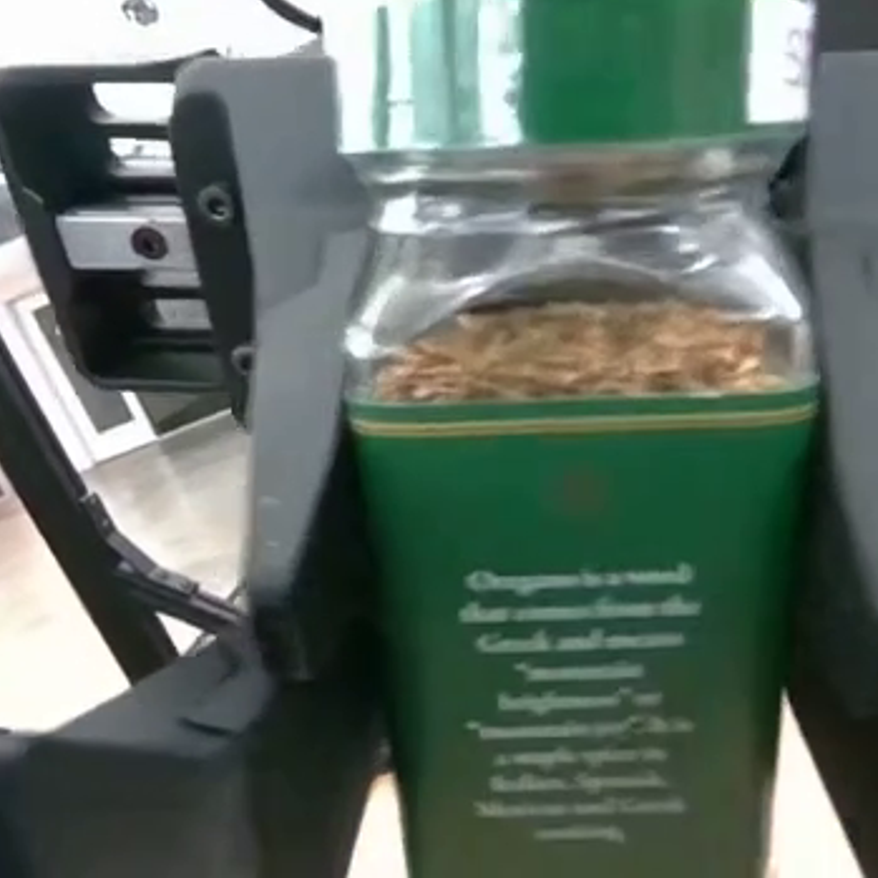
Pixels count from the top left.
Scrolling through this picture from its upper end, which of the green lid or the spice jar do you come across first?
the green lid
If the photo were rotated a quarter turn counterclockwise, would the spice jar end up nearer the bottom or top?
top
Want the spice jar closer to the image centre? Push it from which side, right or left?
right
